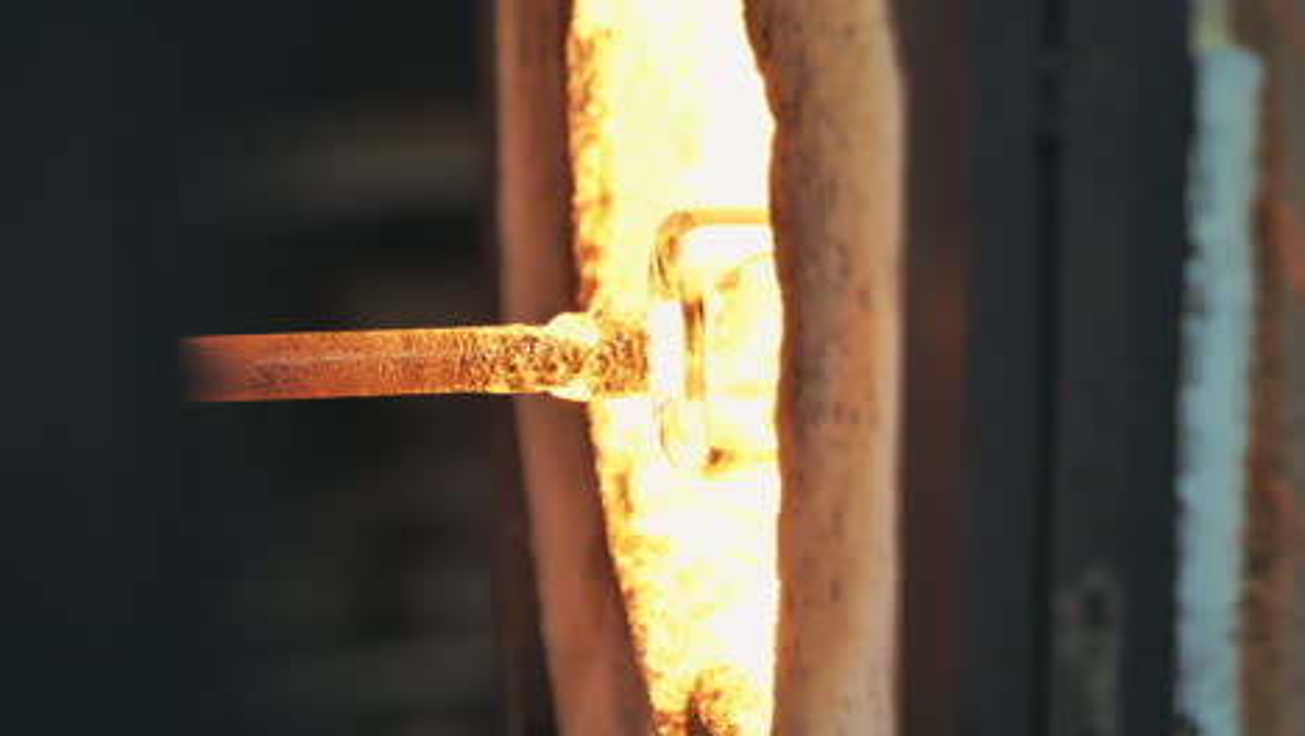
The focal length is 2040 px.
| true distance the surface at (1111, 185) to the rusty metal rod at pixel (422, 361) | 0.316 m |
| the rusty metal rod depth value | 0.800 m |
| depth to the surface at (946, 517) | 0.581 m |
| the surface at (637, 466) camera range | 0.914 m |
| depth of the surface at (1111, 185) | 0.581 m |
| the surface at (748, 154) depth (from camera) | 0.862 m |
